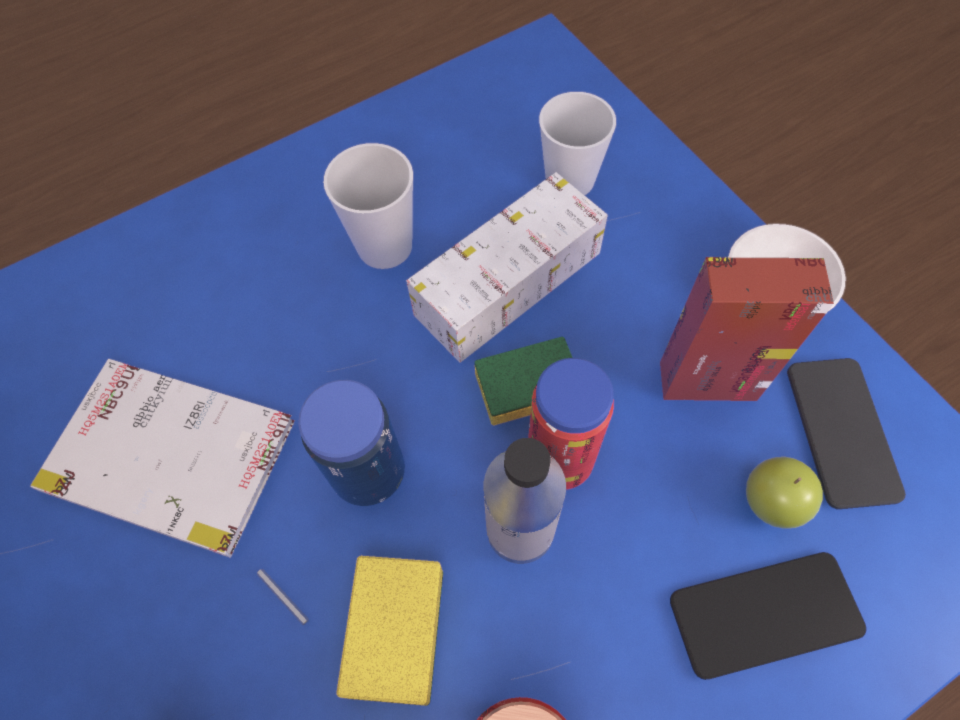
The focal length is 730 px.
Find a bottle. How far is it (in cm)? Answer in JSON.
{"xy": [523, 501], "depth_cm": 49.3}
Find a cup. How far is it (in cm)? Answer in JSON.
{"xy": [577, 129], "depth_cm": 78.7}
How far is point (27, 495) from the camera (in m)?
0.667
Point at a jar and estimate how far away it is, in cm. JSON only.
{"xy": [572, 415], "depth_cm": 52.5}
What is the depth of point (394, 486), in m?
0.643
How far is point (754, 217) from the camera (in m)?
0.785
